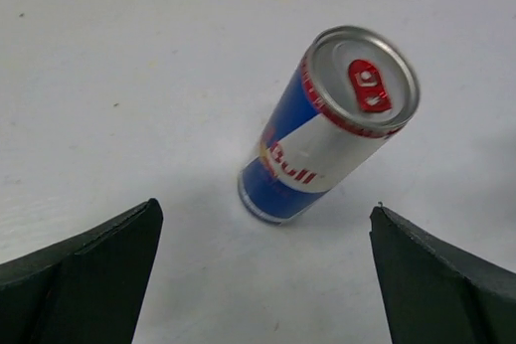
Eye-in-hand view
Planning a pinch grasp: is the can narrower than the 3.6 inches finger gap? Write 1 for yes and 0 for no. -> 1
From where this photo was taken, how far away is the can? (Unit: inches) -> Approx. 6.0 inches.
